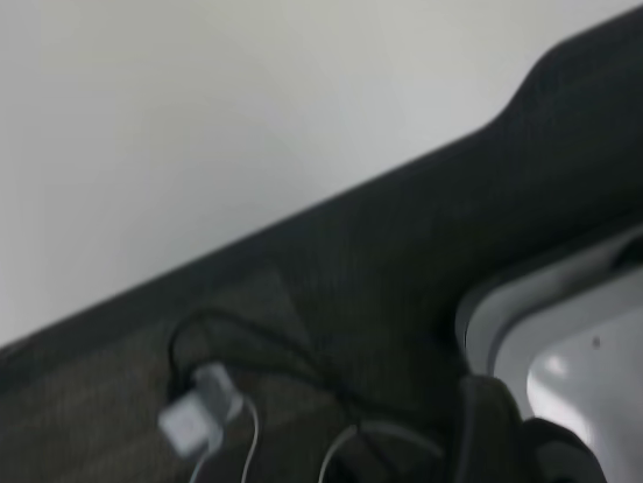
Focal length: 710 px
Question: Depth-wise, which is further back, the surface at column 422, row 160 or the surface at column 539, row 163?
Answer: The surface at column 539, row 163.

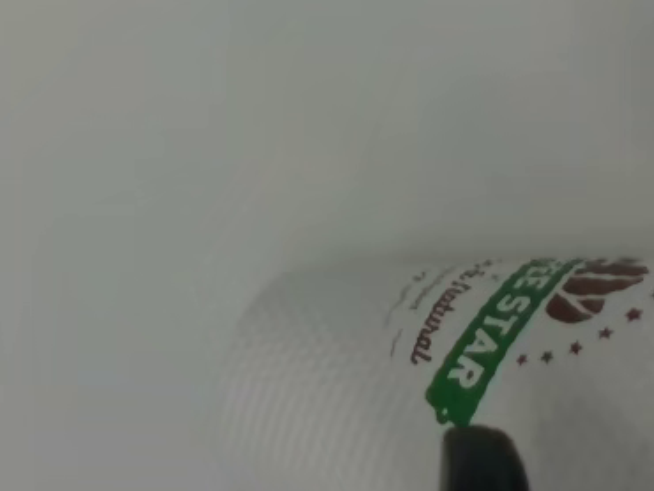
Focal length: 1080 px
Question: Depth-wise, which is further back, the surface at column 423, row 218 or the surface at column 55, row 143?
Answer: The surface at column 55, row 143.

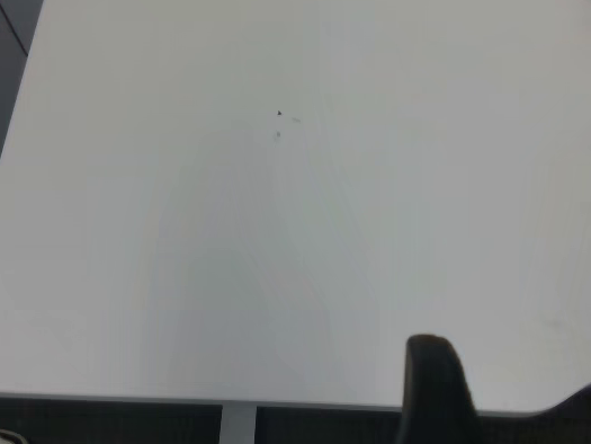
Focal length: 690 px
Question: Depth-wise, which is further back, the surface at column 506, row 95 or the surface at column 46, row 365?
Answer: The surface at column 506, row 95.

